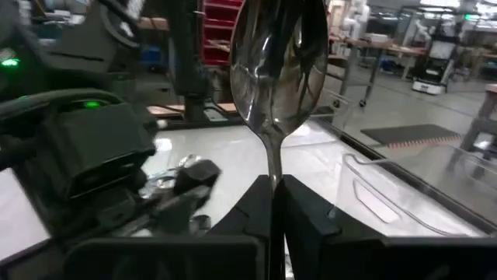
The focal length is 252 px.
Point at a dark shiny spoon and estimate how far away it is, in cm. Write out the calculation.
Position in the image: (277, 54)
Opposite edges: (232, 95), (319, 95)
Span in the image = 319 - 232 = 87 px
Real span: about 3.8 cm
Distance from the camera = focal length * real span / span in the image = 252 * 3.8 / 87 = 11.0 cm
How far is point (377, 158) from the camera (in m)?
0.586
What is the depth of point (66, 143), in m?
0.130
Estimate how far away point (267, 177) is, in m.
0.102
